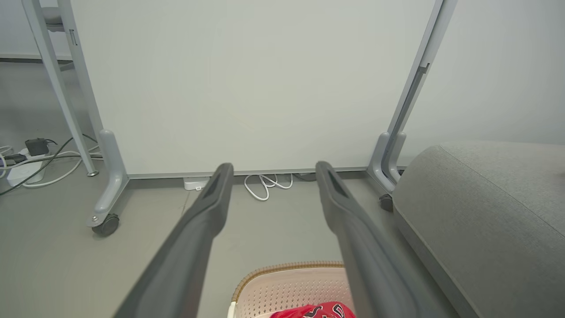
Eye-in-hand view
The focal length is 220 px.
Q1. Please identify which of the spot at pixel [98, 67] and the spot at pixel [502, 203] is nearest the camera.
A1. The spot at pixel [502, 203].

Q2. Is the camera closer to the spot at pixel [473, 211] than to the spot at pixel [128, 138]?
A2. Yep.

Q3. How far away from the viewer does the spot at pixel [295, 28] sit?
A3. 23.0 in.

Q4. Give me the range from the camera to the spot at pixel [230, 35].
A4. 22.2 in.

Q5. Need depth of the spot at pixel [53, 260] from the camera.
A5. 20.4 in.

Q6. What is the distance between the spot at pixel [128, 138] and the spot at pixel [502, 203], measured point to point?
A6. 37.2 in.

Q7. Let me check the distance from the spot at pixel [98, 67] to the spot at pixel [473, 211].
A7. 37.2 in.

